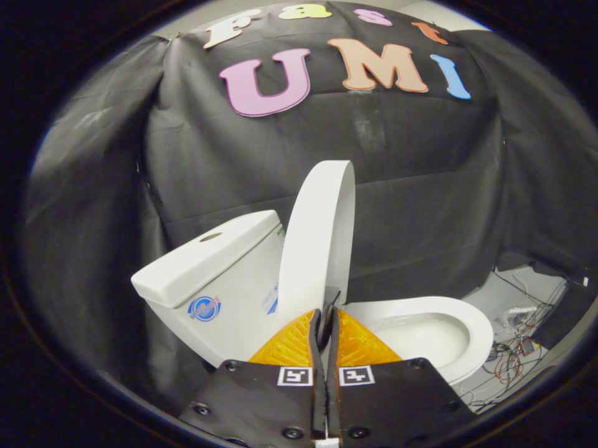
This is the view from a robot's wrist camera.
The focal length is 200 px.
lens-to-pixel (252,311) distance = 30.4 cm
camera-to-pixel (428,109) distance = 51.4 cm
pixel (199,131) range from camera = 57.1 cm
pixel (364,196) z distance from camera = 63.6 cm
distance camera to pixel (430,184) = 61.8 cm
